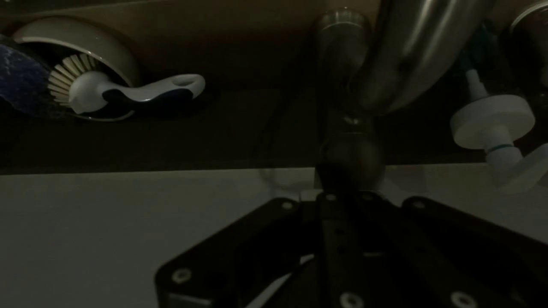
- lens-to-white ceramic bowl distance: 30.4 centimeters.
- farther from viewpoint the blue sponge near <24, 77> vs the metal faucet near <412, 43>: The blue sponge.
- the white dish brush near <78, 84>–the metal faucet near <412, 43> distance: 32.9 centimeters.
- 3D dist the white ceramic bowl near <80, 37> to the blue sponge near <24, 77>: 7.2 centimeters.
